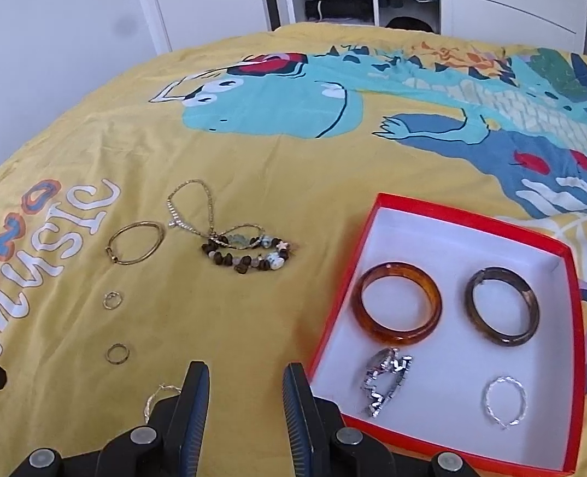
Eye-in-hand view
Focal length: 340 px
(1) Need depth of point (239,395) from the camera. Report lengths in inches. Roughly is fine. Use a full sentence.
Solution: In this image, the depth of point (239,395) is roughly 9 in.
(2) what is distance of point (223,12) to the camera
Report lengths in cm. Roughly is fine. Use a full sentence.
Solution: The camera is separated from point (223,12) by 173 cm.
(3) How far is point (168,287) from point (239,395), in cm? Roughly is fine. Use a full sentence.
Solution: A straight line from point (168,287) to point (239,395) would be 13 cm long.
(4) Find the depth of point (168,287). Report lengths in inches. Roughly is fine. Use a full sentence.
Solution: From where the picture was taken, point (168,287) is about 12 in away.
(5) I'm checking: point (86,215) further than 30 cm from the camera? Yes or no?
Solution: yes
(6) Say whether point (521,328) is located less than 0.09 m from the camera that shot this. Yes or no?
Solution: no
